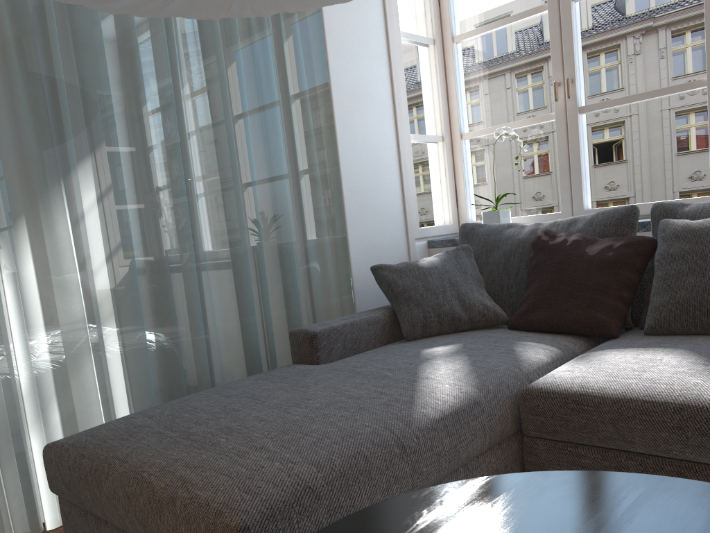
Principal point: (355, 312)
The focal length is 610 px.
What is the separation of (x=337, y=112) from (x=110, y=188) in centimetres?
120

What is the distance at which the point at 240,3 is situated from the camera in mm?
1410

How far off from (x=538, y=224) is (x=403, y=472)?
1.61m

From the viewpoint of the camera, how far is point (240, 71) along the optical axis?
2.48 meters

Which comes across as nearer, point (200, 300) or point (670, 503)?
point (670, 503)

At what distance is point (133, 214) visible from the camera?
2.16 m

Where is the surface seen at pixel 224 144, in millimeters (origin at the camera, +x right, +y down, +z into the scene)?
(-515, -668, 2430)

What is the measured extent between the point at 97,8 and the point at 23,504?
4.76ft

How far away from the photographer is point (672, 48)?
51.4 metres

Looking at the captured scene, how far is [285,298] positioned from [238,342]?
12.0 inches

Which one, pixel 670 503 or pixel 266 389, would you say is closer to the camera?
pixel 670 503

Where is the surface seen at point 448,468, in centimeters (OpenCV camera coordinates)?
(24, 40, 157)

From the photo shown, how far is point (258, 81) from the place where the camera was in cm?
255

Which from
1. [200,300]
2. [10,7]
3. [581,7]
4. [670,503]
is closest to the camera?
[670,503]

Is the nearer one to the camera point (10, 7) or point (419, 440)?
point (419, 440)

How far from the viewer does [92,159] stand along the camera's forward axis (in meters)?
2.05

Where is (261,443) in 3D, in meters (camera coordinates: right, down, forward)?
(-0.22, 0.31, 1.45)

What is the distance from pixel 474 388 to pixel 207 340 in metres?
1.12

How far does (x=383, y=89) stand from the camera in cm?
312

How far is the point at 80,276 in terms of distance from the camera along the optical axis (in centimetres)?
203

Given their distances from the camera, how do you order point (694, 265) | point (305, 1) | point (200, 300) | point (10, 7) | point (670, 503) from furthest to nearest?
point (200, 300) → point (694, 265) → point (10, 7) → point (305, 1) → point (670, 503)

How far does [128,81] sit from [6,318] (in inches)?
35.7

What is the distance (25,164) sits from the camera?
74.8 inches
